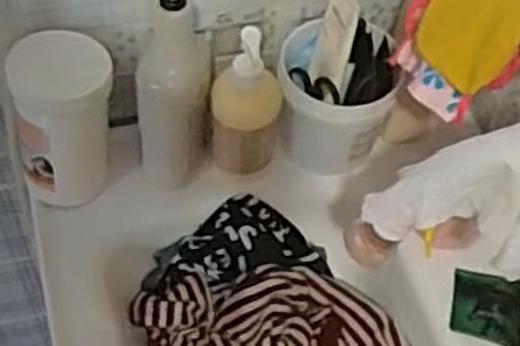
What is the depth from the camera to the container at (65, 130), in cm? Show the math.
Opposite edges: (56, 29), (71, 208)
Real size parallel to the image plane ≈ 18.5 cm
Size in pixels = √((71 - 56)² + (208 - 29)²) = 180 px
Focal length ≈ 800 px
Distance = focal length · real size / size in pixels = 800 · 18.5 / 180 = 82.2 cm
